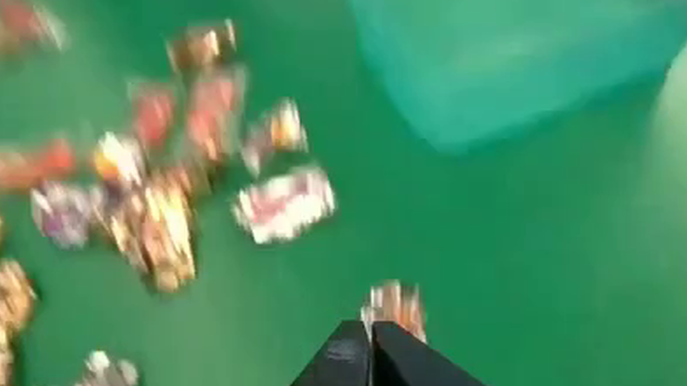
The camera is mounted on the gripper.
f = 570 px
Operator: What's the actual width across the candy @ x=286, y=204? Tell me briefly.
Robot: Maybe 3.6 cm.
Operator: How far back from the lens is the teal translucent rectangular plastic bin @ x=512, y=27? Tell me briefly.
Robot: Maybe 36.3 cm.
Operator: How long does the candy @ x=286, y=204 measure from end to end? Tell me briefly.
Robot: About 5.2 cm.
